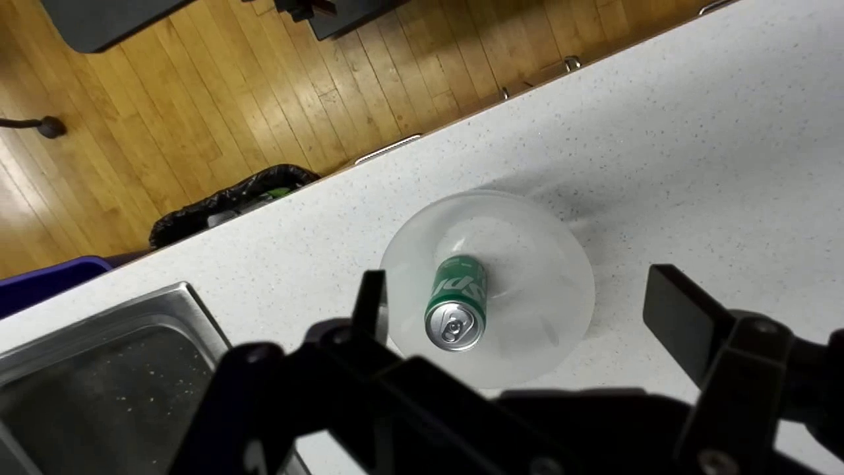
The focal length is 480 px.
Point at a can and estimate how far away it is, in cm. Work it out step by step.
Location: (455, 311)
Edges: (428, 302), (485, 303)
Apparent span = sqrt((485 - 428)^2 + (303 - 302)^2) = 57 px
Physical span ≈ 5.1 cm
Depth = focal length * physical span / apparent span = 480 * 5.1 / 57 = 42.9 cm
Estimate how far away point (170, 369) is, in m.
0.636
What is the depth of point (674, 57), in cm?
44.6
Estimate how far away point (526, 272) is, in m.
0.524
